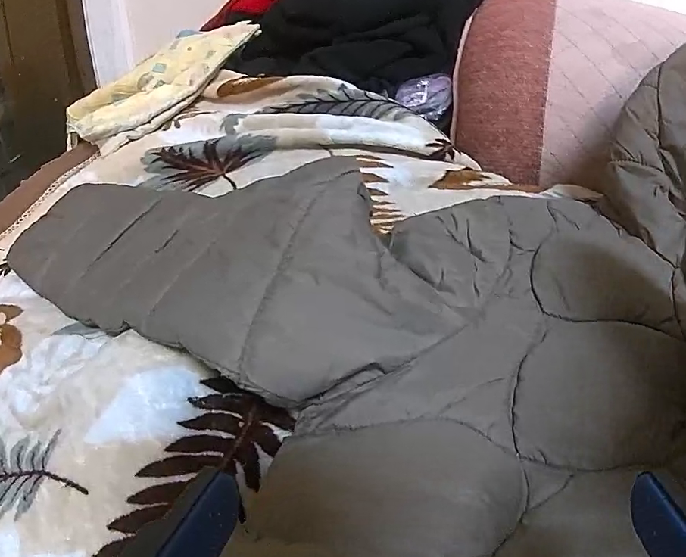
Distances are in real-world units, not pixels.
The vector from the spot at pixel (x=364, y=476) to the spot at pixel (x=305, y=249) has a length of 11.6 centimeters.
Out of the spot at pixel (x=478, y=94) and the spot at pixel (x=90, y=71), the one further from the camera is the spot at pixel (x=90, y=71).
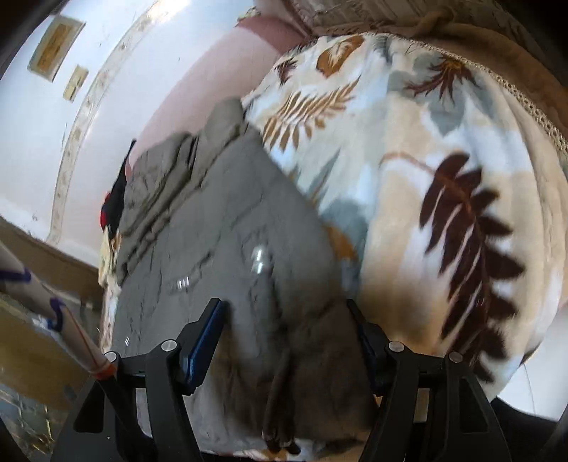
The vector from the spot at pixel (x=433, y=214) to the spot at pixel (x=196, y=328) has a length of 12.6 centimeters.
Out of the spot at pixel (x=452, y=259) and the spot at pixel (x=364, y=283), the one further from the camera is the spot at pixel (x=364, y=283).
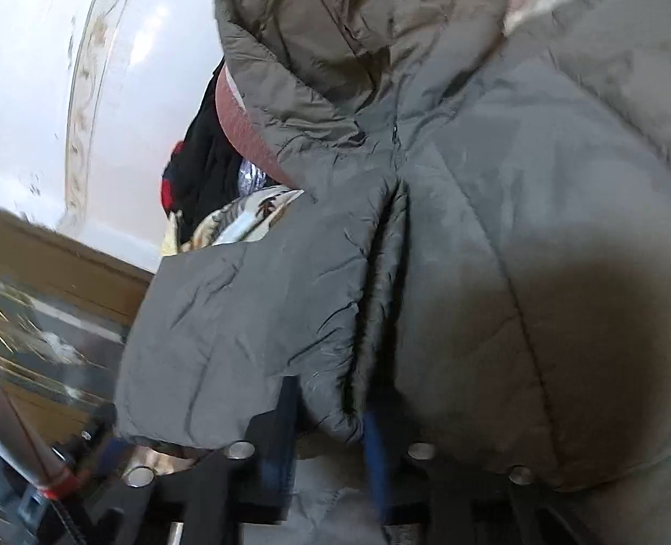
The vector from the spot at pixel (x=404, y=519) to the spot at pixel (x=488, y=80) has a length of 22.6 centimeters.
Out of the spot at pixel (x=141, y=66) and the spot at pixel (x=59, y=175), the one further from the camera is the spot at pixel (x=59, y=175).
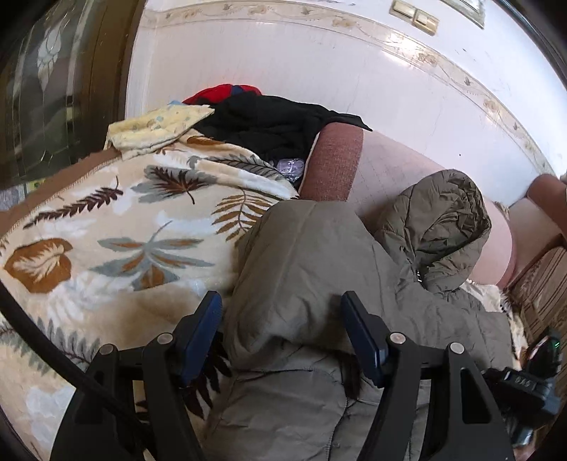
The vector from the spot at pixel (x=239, y=191) to the spot at pixel (x=127, y=225) has a length of 21.8 centimeters.
Out of the spot at pixel (x=199, y=68) and the spot at pixel (x=269, y=416), the one further from the camera is the spot at pixel (x=199, y=68).
